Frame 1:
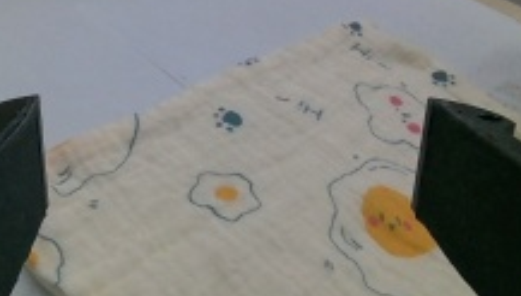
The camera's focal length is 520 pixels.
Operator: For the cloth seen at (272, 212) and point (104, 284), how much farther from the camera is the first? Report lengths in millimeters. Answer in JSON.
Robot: {"answer_mm": 49}
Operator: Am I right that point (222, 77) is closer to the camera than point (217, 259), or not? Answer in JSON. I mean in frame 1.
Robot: {"answer": false}
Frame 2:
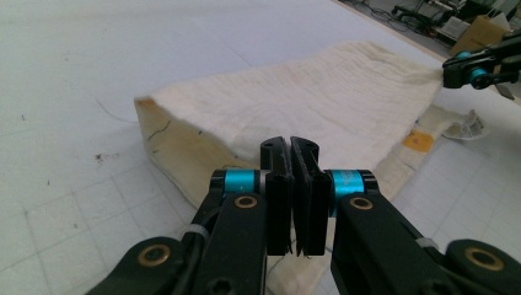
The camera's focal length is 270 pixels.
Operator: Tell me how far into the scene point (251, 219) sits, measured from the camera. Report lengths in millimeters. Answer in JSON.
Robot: {"answer_mm": 63}
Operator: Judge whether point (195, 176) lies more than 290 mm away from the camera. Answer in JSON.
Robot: {"answer": false}
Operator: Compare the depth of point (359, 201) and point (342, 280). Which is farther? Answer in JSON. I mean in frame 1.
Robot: {"answer": "point (359, 201)"}
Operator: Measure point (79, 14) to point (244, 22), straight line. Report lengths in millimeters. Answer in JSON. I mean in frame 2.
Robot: {"answer_mm": 184}
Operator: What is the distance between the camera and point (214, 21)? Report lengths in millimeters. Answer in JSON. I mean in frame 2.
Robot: {"answer_mm": 331}
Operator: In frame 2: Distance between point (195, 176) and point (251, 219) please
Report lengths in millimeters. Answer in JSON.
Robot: {"answer_mm": 92}
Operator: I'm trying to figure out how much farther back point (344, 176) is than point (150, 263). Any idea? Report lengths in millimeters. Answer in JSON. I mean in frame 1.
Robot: {"answer_mm": 67}
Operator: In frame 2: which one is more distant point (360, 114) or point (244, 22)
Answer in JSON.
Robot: {"answer": "point (244, 22)"}
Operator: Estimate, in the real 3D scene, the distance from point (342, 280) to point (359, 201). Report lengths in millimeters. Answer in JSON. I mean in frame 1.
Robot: {"answer_mm": 47}
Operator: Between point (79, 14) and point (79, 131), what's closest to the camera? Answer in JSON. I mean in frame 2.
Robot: {"answer": "point (79, 131)"}
